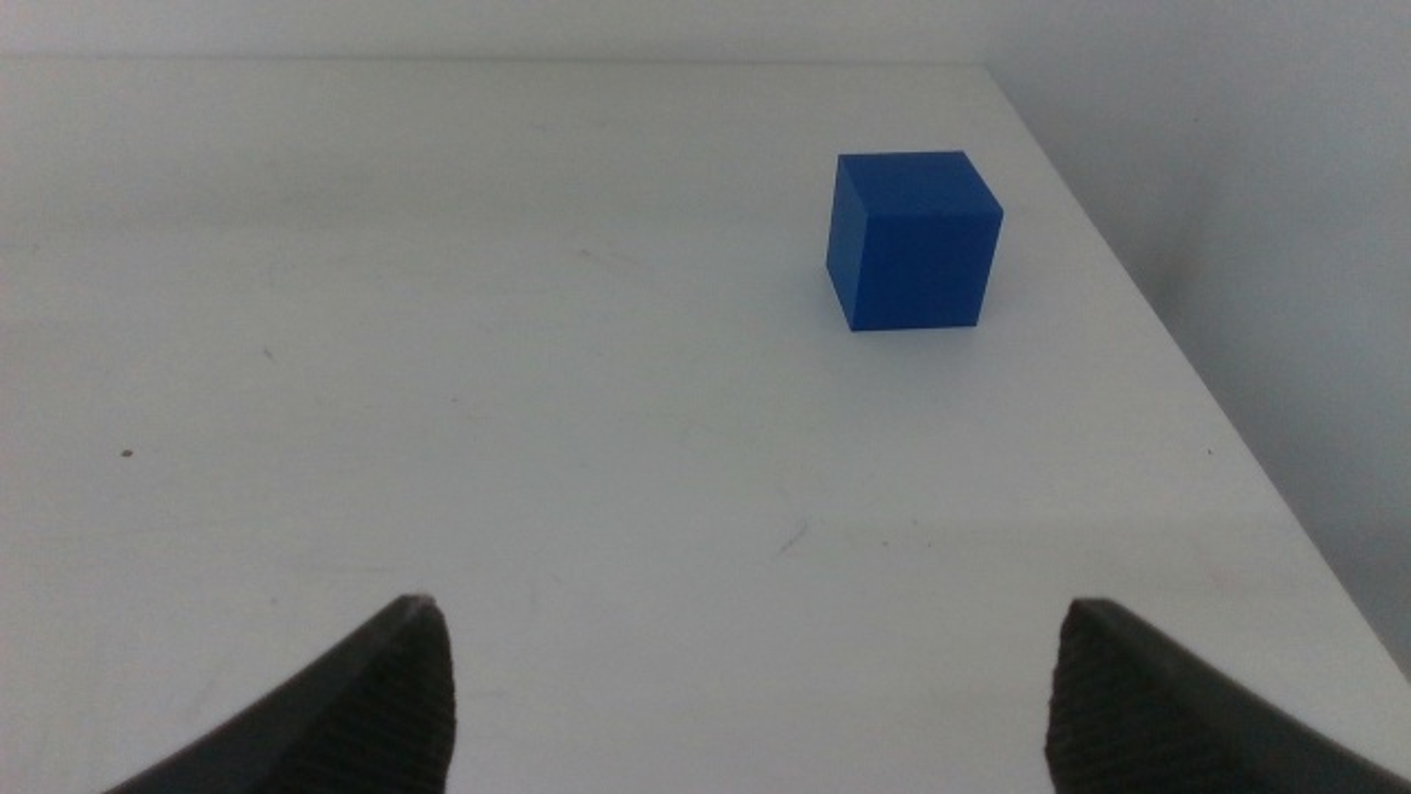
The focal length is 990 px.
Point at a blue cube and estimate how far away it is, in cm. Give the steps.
Pixel: (918, 212)
Edge pixels: (914, 153), (914, 327)
Apparent size = 327 - 153 = 174 px
Real size ≈ 6.7 cm
Distance from the camera = focal length × real size / apparent size = 990 × 6.7 / 174 = 38.1 cm
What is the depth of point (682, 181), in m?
0.483
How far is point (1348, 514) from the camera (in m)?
0.476
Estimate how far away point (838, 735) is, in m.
0.250
